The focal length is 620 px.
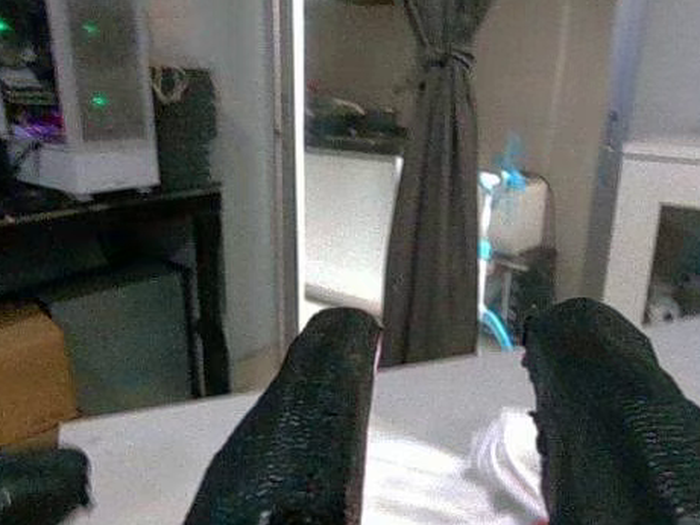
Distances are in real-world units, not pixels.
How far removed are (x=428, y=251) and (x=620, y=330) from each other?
1269 millimetres

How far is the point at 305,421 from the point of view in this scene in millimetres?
66

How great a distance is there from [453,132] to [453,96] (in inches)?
2.89

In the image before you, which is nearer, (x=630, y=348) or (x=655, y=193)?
(x=630, y=348)

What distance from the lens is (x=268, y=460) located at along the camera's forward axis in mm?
62

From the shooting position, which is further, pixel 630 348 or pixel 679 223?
pixel 679 223

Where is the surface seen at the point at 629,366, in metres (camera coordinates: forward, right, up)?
(0.074, 0.035, -0.013)

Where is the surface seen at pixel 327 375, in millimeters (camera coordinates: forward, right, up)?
(74, -3, -14)

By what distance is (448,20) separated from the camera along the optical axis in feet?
4.03

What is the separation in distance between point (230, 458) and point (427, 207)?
1.29 meters

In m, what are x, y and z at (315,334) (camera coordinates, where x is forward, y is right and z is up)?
(0.087, -0.005, -0.010)

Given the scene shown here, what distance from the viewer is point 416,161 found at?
1320 millimetres

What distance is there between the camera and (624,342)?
8.2 cm

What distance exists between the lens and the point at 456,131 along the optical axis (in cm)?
126.2

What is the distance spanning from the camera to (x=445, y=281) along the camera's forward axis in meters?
1.33

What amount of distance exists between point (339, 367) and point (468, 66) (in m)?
1.27

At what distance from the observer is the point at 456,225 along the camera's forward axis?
4.274 feet

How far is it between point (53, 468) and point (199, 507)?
0.659 feet

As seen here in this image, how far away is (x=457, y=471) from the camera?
341 mm

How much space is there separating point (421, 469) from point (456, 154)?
1.01 meters
